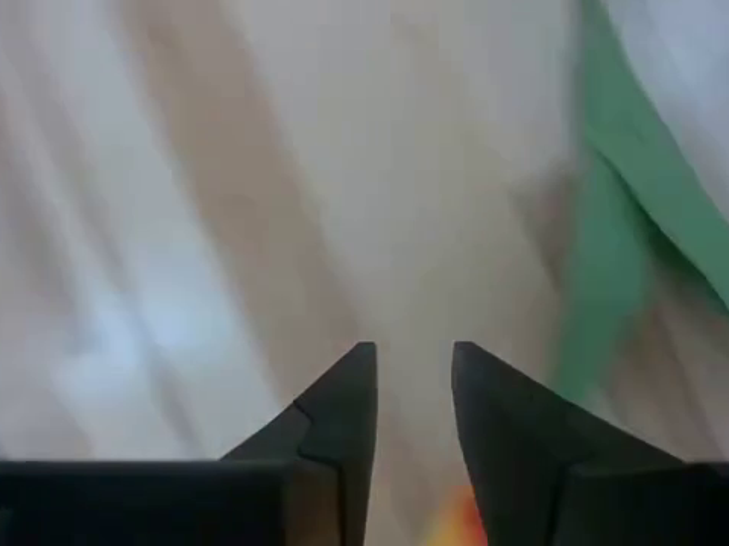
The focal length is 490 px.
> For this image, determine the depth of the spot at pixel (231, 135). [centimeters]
15.3cm
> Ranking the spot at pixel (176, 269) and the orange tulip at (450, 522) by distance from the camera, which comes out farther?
the spot at pixel (176, 269)
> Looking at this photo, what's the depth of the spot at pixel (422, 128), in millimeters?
133mm
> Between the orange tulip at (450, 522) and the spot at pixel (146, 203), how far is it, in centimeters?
14.0cm
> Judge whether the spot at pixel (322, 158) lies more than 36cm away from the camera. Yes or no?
no
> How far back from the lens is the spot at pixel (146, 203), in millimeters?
167mm
